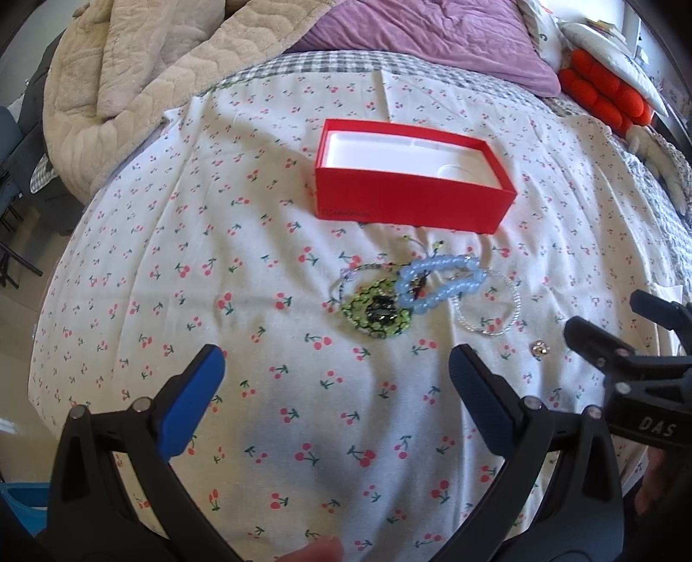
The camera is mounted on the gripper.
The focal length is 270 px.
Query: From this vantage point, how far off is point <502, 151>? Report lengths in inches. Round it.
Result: 11 inches
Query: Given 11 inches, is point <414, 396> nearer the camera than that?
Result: yep
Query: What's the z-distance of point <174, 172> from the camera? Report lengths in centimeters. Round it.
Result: 31 centimeters
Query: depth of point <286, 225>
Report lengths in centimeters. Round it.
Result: 23 centimeters
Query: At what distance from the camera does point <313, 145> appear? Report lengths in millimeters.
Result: 292 millimeters
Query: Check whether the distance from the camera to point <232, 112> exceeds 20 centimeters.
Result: yep
